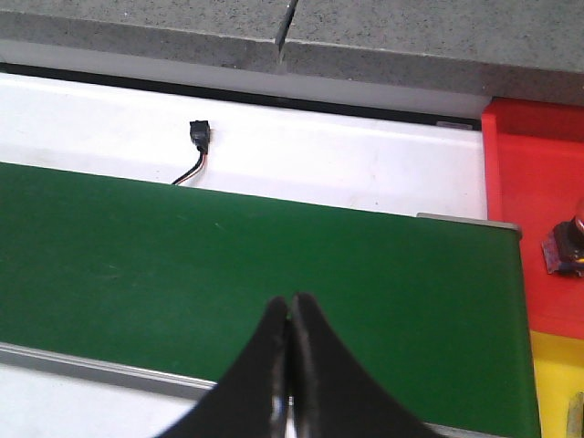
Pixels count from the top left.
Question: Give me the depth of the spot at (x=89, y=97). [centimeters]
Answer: 55 cm

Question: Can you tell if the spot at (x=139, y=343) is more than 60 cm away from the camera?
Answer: No

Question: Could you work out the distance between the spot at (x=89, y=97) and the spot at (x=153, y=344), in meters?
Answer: 0.37 m

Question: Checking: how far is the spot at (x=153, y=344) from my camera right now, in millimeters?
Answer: 304 mm

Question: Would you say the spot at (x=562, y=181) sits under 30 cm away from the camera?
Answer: No

